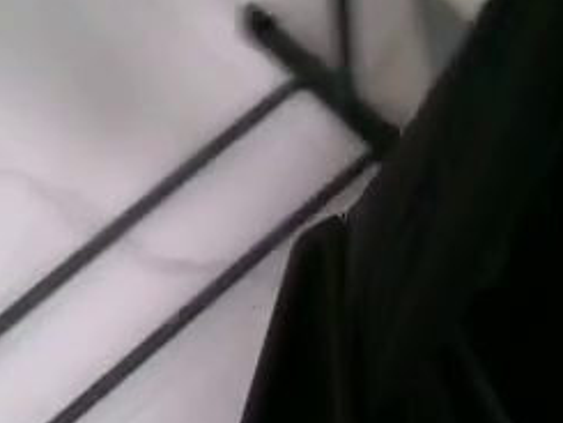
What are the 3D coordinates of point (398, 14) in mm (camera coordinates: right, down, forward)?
(152, -254, 996)

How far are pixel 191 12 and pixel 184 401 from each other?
534 mm

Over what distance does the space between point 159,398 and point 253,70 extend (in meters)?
0.442

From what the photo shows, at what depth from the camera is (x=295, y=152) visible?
0.943m

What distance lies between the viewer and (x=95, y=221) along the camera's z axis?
36.56 inches

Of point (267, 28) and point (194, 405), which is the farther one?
point (267, 28)

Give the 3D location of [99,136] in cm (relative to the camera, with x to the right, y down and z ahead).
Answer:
(-23.4, -9.5, 98.2)

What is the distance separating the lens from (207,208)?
0.921 m

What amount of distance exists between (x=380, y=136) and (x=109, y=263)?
0.363 m

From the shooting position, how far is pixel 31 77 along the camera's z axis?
3.376 ft

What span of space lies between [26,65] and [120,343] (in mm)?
425

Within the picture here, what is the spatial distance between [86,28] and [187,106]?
198mm

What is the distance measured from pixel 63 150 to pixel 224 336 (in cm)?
33.5

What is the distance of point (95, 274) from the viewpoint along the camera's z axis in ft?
2.943

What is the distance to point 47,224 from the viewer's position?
934 millimetres

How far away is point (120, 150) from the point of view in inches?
38.13

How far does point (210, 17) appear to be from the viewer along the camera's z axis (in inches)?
41.11

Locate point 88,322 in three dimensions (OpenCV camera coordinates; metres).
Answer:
(-0.225, 0.131, 0.872)

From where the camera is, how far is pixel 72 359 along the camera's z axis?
85.5cm

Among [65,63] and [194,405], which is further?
[65,63]
